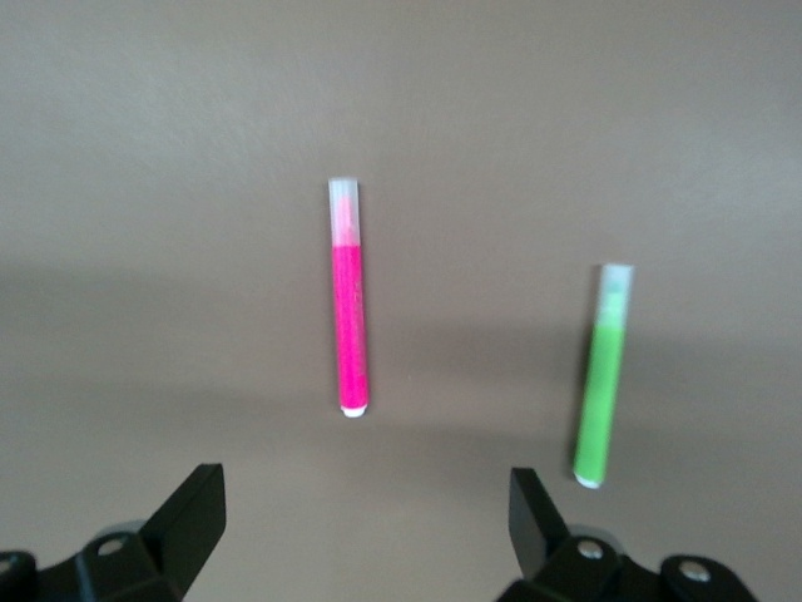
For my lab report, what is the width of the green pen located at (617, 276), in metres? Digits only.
0.017
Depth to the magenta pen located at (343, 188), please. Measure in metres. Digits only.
0.258
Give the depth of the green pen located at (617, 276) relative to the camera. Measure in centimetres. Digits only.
26.9
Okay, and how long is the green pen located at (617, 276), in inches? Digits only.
5.1
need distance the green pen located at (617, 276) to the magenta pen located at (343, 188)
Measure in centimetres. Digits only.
15.8
